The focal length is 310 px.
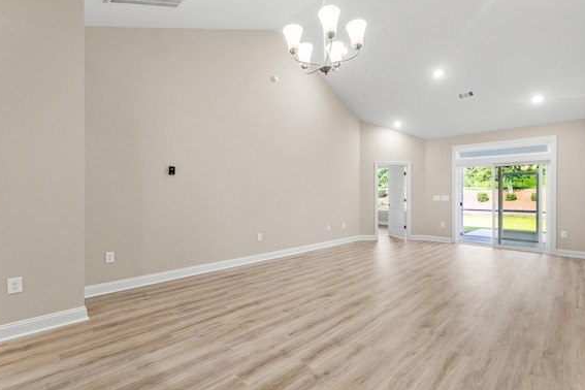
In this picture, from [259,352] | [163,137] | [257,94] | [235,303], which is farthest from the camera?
[257,94]

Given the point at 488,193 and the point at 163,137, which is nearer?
the point at 163,137

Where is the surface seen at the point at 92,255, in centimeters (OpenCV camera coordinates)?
(-234, 71, 365)

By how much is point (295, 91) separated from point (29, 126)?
4294mm

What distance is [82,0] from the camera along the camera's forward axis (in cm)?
296

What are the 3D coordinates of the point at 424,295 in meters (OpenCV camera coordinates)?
(1.57, 1.19, 3.58)

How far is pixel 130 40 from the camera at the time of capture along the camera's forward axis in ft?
12.9

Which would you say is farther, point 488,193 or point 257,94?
point 488,193

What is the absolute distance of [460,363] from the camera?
2130 millimetres

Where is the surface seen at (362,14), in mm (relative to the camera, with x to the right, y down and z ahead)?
(1074, -2733, 4678)

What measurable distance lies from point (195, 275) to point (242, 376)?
2.63m

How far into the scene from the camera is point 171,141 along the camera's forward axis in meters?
4.27

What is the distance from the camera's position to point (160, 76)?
13.7 feet

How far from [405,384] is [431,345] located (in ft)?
2.06

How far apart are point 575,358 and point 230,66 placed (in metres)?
5.19

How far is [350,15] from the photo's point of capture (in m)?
4.76

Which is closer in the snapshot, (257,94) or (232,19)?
(232,19)

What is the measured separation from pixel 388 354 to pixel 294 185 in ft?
13.2

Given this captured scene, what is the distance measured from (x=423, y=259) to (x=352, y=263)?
1.41 meters

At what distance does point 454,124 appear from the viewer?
22.6 ft

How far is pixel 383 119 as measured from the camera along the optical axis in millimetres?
7465

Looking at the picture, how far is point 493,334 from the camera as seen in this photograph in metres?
2.57

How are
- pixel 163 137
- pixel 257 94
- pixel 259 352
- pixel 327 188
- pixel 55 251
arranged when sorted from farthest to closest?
1. pixel 327 188
2. pixel 257 94
3. pixel 163 137
4. pixel 55 251
5. pixel 259 352
